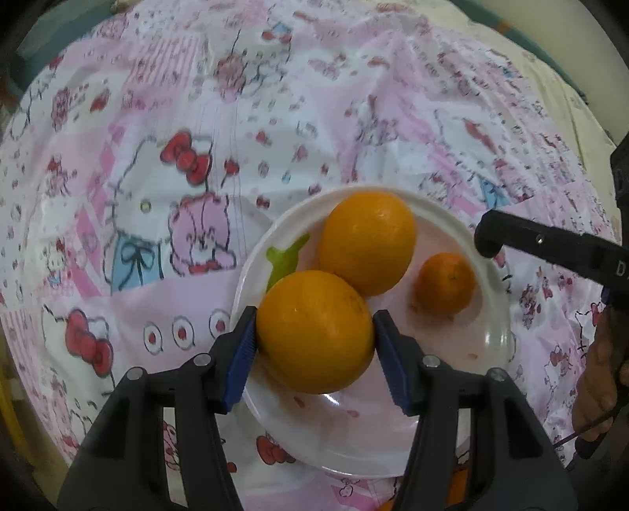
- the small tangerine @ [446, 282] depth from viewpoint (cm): 14.2
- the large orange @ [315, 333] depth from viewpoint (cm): 9.2
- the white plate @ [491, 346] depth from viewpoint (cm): 14.1
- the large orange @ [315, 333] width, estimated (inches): 2.1
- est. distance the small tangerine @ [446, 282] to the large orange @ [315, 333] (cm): 10.0
